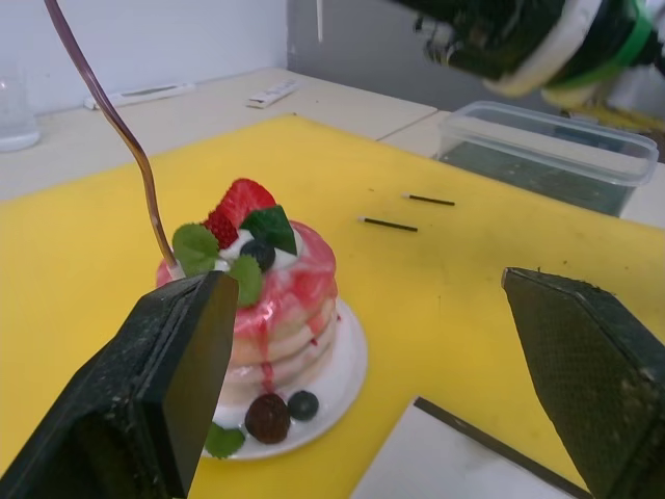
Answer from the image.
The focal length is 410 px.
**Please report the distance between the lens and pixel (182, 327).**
About 68 millimeters

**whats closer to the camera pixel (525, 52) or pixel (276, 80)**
Pixel (525, 52)

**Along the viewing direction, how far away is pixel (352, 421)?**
About 199 millimeters

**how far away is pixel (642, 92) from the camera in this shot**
About 200 millimeters

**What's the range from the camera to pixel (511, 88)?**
About 202 millimeters

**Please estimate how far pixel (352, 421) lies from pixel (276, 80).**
About 739 millimeters

